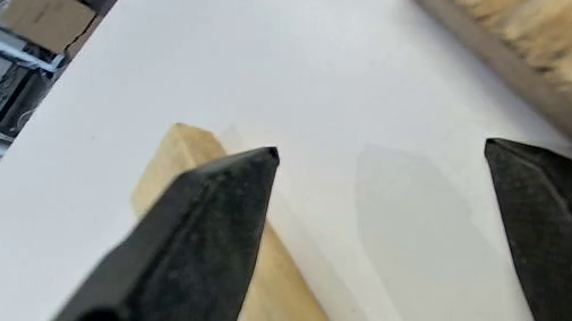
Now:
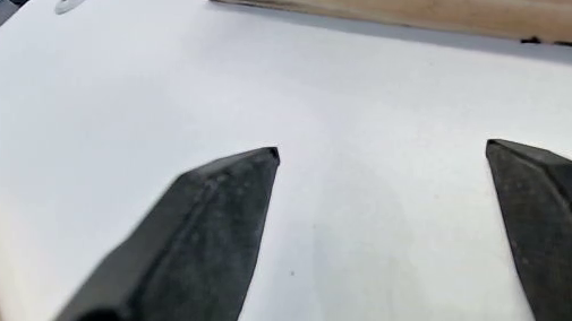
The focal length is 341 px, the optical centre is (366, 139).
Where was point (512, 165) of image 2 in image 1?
on the gripper
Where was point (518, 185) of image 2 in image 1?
on the gripper
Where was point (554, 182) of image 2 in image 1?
on the gripper
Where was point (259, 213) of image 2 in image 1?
on the gripper
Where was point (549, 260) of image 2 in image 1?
on the gripper
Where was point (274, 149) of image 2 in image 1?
on the gripper
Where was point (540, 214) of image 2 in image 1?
on the gripper
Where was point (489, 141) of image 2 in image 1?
on the gripper
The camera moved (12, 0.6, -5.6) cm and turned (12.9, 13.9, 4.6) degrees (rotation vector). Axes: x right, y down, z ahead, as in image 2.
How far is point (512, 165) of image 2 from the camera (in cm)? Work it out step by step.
Same point in image 1: it moves with the camera, so can't triangulate
Estimated depth ≈ 8.0 cm
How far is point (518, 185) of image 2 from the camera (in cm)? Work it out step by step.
Same point in image 1: it moves with the camera, so can't triangulate
Estimated depth ≈ 7.8 cm
